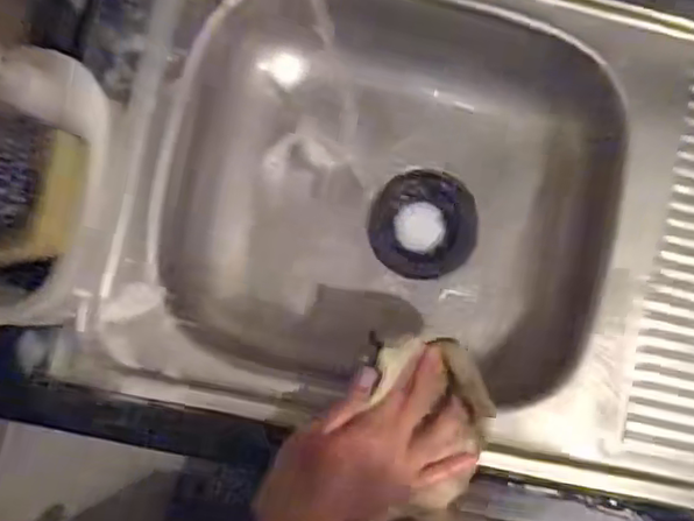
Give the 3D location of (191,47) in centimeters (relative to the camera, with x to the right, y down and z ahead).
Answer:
(-12.5, -17.4, 63.8)

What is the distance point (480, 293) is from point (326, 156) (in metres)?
0.199

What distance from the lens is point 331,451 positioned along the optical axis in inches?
20.07

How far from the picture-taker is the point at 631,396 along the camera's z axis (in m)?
0.583

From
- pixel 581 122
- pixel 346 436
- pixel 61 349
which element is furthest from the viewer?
pixel 581 122

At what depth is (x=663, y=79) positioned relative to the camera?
63.8 cm

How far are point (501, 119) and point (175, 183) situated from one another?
30.4 centimetres

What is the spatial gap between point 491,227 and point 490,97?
12.3 centimetres

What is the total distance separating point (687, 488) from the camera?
1.901 feet

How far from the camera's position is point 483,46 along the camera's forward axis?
684 millimetres

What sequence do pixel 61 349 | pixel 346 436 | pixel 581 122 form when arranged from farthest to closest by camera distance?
pixel 581 122, pixel 61 349, pixel 346 436

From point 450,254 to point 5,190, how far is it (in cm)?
38.7

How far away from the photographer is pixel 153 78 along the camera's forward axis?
622 mm

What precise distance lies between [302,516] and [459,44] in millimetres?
447

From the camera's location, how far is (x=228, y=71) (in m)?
0.668

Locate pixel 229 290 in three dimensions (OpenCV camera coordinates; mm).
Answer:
(-105, 30, 684)

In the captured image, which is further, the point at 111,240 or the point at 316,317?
the point at 316,317

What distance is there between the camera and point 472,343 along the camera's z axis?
2.291ft

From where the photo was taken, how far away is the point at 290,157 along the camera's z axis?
0.709m

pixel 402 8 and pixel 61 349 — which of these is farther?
pixel 402 8

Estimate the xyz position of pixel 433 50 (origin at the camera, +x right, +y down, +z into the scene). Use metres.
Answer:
(0.084, -0.195, 0.695)

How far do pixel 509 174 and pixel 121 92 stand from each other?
34.7cm
